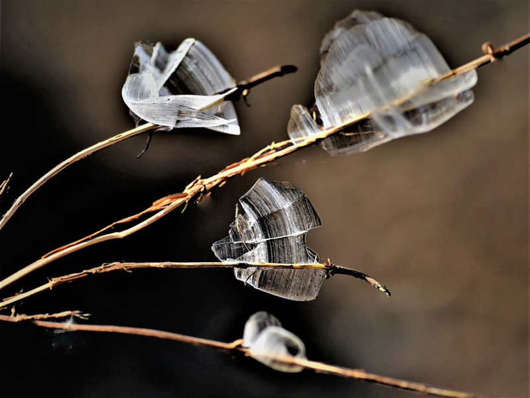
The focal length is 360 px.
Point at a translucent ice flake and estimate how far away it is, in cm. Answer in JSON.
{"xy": [379, 85], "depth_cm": 8.8}
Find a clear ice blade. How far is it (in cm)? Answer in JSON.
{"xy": [274, 241], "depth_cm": 10.4}
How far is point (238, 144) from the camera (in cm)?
11.3
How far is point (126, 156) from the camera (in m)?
0.113
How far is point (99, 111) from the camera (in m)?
0.114
